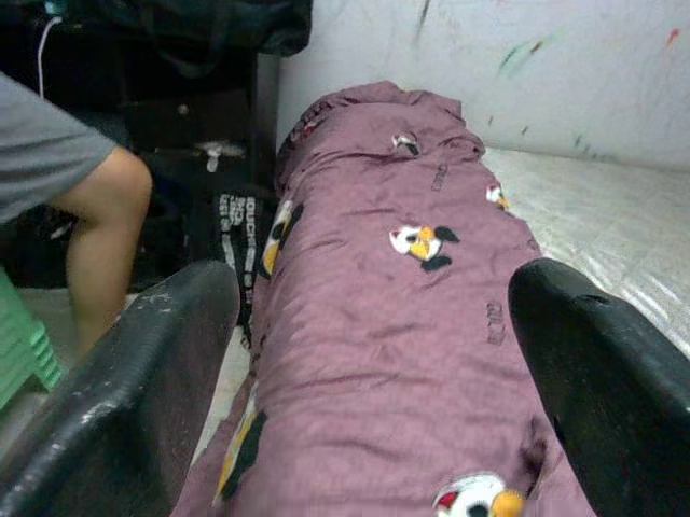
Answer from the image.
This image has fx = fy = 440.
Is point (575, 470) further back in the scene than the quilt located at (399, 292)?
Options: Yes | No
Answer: No
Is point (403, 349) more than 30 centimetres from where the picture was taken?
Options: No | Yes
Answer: Yes
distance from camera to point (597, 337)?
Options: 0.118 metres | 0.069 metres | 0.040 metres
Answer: 0.069 metres
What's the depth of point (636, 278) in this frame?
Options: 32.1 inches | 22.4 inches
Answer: 32.1 inches
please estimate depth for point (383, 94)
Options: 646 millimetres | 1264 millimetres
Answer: 1264 millimetres
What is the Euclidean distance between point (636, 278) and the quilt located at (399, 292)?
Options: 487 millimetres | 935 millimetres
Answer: 487 millimetres
